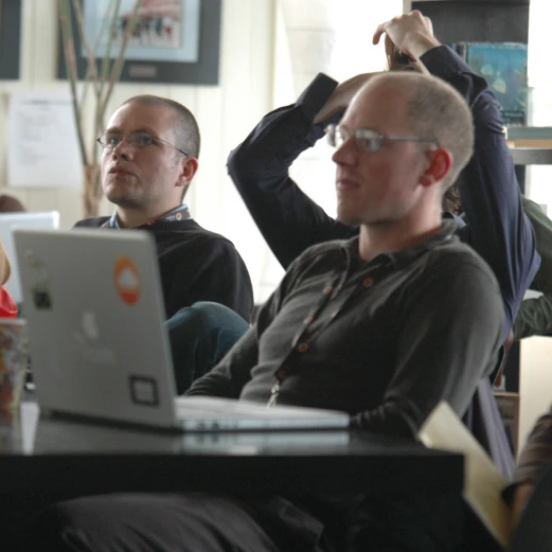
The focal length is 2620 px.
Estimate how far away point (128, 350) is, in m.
2.340
